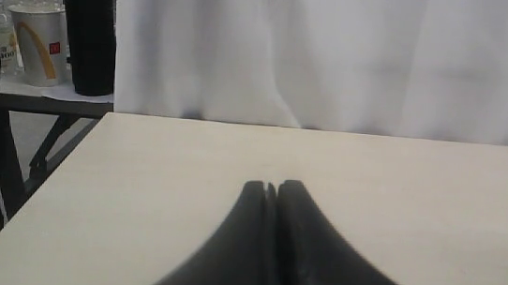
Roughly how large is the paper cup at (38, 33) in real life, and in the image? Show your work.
Physical size: about 13.9 cm
Edge pixels: (36, 4), (44, 87)
Apparent size = sqrt((44 - 36)^2 + (87 - 4)^2) = 83 px
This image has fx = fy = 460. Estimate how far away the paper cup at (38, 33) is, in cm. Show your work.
Depth = focal length * physical size / apparent size = 460 * 13.9 / 83 = 77.0 cm
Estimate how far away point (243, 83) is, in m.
0.685
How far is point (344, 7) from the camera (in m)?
0.636
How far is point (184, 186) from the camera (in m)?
0.536
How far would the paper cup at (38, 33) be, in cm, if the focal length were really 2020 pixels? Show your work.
Depth = focal length * physical size / apparent size = 2020 * 13.9 / 83 = 338.3 cm
